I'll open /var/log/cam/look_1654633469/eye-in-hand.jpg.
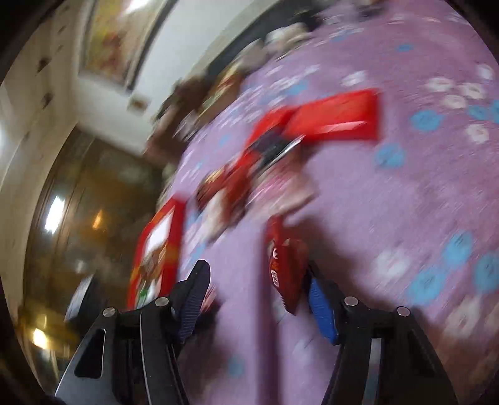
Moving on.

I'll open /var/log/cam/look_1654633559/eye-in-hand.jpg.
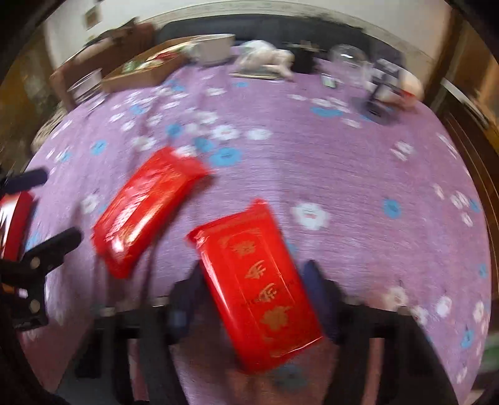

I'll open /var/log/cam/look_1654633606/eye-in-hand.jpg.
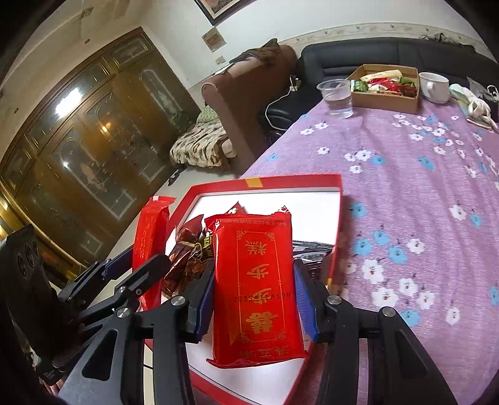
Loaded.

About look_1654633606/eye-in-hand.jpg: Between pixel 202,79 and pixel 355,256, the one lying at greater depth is pixel 202,79.
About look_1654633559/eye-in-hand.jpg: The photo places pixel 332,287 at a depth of eight centimetres.
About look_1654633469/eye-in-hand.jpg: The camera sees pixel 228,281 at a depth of twenty centimetres.
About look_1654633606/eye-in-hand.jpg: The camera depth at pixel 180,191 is two hundred twenty-nine centimetres.
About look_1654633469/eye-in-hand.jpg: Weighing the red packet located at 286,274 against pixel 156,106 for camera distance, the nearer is the red packet located at 286,274.
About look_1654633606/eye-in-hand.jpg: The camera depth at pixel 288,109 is one hundred twelve centimetres.
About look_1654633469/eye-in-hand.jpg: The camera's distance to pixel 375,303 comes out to nine centimetres.
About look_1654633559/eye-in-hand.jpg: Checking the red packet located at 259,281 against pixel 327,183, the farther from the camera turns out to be pixel 327,183.
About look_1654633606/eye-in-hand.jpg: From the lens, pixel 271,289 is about ten centimetres away.
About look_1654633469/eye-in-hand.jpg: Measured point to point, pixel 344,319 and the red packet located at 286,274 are four centimetres apart.
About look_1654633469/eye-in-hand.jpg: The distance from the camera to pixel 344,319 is seven centimetres.
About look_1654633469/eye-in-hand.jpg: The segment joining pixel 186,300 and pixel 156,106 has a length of two hundred seventy-nine centimetres.
